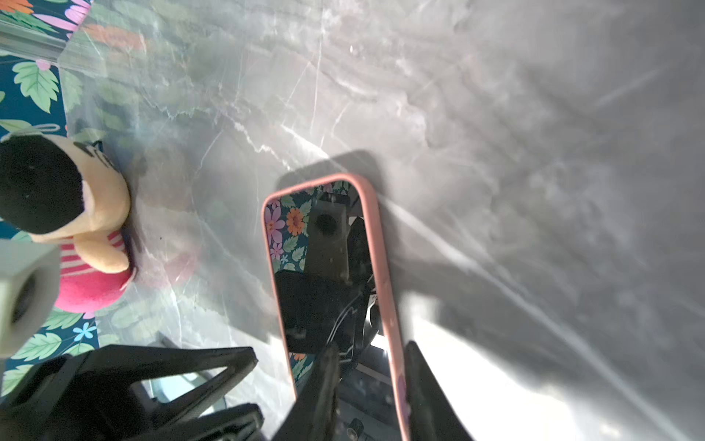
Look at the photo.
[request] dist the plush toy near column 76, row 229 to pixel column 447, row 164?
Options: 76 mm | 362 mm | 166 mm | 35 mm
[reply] 362 mm
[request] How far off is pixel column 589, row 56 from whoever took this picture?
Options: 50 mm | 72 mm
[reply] 72 mm
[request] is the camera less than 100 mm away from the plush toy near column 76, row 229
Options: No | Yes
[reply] No
